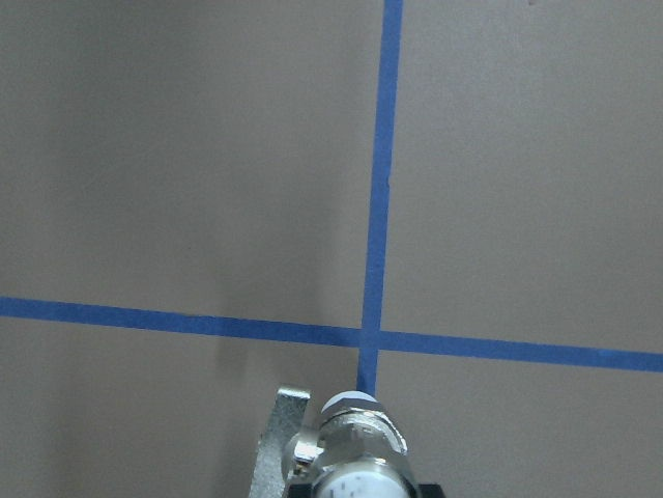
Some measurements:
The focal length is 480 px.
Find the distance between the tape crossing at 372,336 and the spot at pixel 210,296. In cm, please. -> Roughly 8.8 centimeters.
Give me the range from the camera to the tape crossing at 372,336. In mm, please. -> Roughly 253 millimeters.
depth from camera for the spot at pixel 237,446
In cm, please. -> Roughly 25.2 centimeters.
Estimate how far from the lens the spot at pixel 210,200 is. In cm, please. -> Roughly 25.3 centimeters.
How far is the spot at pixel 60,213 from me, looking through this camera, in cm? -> Roughly 25.1 centimeters.
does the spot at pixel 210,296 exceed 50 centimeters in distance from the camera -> Nope.
